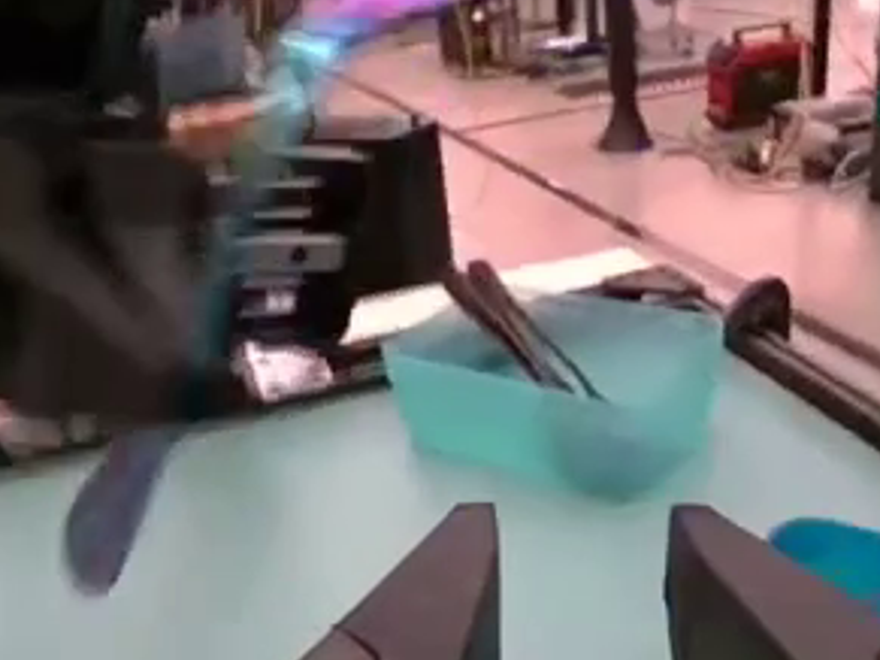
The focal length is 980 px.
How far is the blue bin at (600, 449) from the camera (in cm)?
59.3
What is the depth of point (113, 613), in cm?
50.4
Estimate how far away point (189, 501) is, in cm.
59.9
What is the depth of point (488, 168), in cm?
436.7
